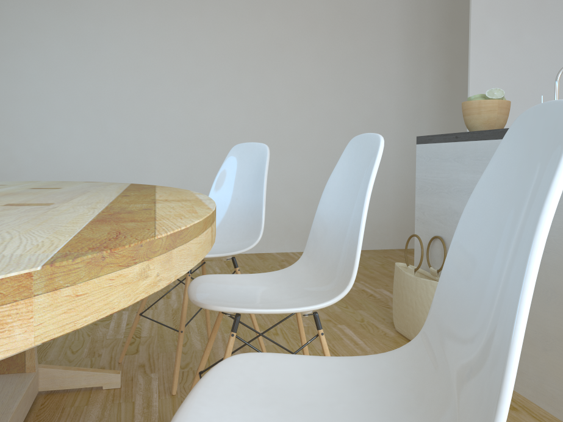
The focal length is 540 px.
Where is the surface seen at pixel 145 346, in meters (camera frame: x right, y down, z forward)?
(-0.60, 0.59, 2.42)

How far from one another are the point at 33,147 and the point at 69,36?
0.95 metres

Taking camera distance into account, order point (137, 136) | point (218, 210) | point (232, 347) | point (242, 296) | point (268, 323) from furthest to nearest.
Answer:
point (137, 136) → point (268, 323) → point (218, 210) → point (242, 296) → point (232, 347)

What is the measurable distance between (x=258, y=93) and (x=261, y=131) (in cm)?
33

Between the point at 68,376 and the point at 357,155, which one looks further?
the point at 68,376

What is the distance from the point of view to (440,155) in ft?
8.02

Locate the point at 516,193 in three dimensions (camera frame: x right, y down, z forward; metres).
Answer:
(0.33, -0.03, 0.75)

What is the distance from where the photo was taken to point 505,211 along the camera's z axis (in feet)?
2.54

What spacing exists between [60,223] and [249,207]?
1495mm

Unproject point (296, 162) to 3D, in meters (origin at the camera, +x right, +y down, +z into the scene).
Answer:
(0.13, -0.44, 4.83)

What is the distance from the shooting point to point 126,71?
4.44 metres

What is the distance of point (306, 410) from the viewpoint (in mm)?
823

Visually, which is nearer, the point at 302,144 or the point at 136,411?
the point at 136,411

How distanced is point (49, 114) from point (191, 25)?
1.38 meters

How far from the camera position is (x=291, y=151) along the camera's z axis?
4818 mm

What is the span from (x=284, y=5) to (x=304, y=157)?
136 cm

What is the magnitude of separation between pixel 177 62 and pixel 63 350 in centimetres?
286

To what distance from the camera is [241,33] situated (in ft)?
15.2

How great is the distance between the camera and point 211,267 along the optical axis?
4177 mm

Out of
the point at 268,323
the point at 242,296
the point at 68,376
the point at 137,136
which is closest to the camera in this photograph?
the point at 242,296

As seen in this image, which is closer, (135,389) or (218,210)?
(135,389)

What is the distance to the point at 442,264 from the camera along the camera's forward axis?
2.41 m

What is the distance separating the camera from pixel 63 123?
14.3 ft
